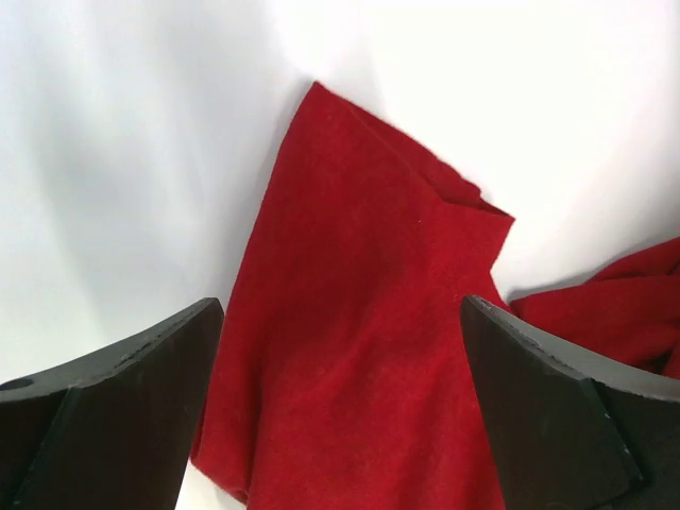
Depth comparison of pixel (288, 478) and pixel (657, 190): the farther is pixel (657, 190).
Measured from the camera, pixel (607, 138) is 23.0 cm away.
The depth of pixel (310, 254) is 18.5 cm.
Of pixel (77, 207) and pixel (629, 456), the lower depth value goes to pixel (629, 456).
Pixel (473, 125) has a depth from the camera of 20.9 cm.
